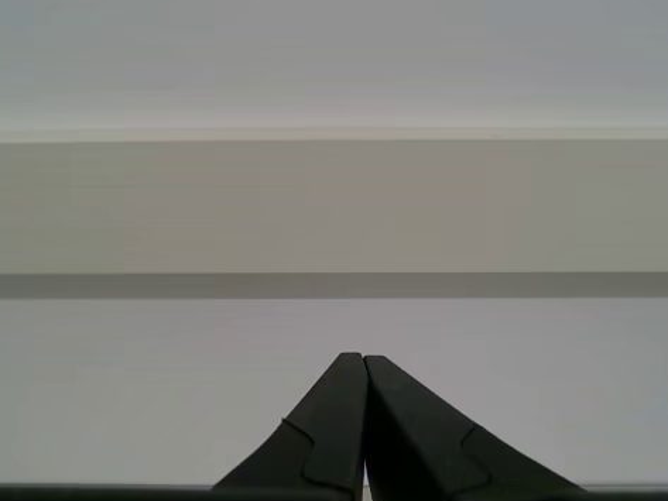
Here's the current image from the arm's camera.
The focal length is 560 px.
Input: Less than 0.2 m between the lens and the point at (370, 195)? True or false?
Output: False.
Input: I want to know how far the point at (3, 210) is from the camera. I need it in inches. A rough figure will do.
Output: Around 16 in.
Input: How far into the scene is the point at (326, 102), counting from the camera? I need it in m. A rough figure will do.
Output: Around 0.38 m.
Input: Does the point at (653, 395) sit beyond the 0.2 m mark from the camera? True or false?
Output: True.
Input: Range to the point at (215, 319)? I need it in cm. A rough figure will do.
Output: Around 42 cm.
